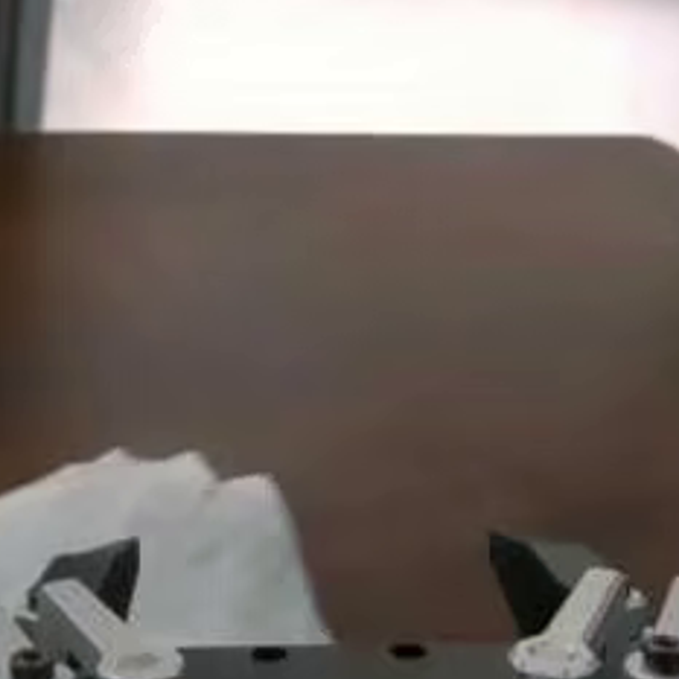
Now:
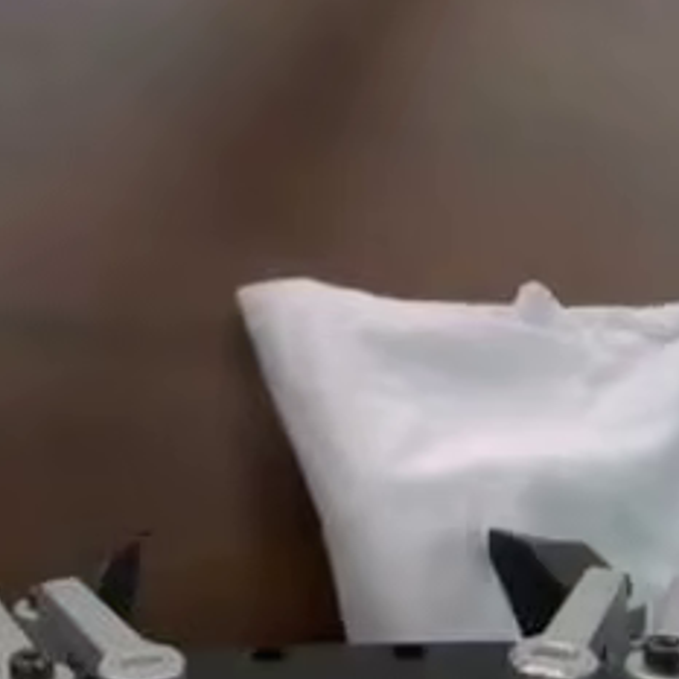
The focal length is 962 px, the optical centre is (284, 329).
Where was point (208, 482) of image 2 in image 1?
out of view
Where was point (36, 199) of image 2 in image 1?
out of view
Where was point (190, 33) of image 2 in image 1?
out of view
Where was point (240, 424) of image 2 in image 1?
out of view
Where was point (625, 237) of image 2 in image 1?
out of view
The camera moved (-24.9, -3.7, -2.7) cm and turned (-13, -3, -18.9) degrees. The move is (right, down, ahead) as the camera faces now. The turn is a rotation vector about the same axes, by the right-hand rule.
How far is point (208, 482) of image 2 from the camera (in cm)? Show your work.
Same point in image 1: out of view, so can't triangulate
Depth ≈ 26.1 cm
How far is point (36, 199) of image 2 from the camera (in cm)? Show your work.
Same point in image 1: out of view, so can't triangulate
Depth ≈ 29.3 cm
